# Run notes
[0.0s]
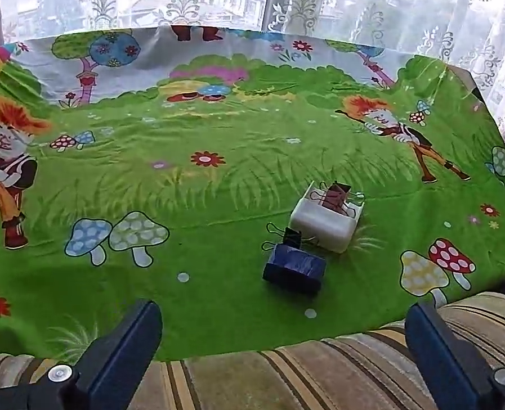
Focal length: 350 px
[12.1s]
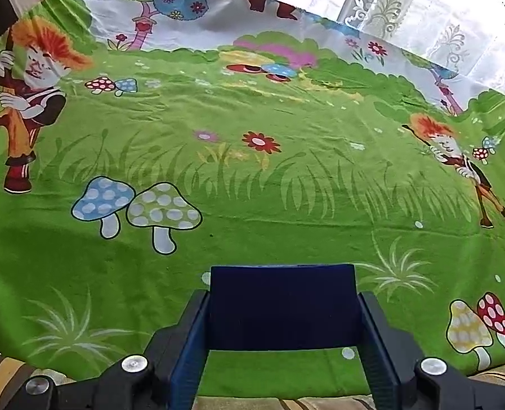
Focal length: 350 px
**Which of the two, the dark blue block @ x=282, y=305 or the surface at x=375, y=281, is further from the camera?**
the surface at x=375, y=281

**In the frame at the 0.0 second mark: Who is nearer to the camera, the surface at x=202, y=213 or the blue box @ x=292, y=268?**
the blue box @ x=292, y=268

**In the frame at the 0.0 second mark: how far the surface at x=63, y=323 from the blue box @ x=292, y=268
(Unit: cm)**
19.8 centimetres

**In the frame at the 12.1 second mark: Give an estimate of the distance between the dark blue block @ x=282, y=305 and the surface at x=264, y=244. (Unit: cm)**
16.7 centimetres

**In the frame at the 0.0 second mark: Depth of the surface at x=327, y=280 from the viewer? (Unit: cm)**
30.9 centimetres

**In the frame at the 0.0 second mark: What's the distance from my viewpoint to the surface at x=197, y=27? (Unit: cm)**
64.5 centimetres

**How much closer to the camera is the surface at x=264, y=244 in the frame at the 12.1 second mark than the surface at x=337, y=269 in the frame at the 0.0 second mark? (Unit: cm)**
4.7 centimetres

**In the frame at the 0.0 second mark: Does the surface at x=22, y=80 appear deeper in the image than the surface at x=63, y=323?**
yes

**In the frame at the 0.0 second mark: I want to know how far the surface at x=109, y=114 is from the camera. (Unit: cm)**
47.9 centimetres

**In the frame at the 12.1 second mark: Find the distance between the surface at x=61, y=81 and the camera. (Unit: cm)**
35.3 centimetres

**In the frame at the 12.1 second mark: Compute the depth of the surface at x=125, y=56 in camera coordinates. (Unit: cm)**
42.8 centimetres

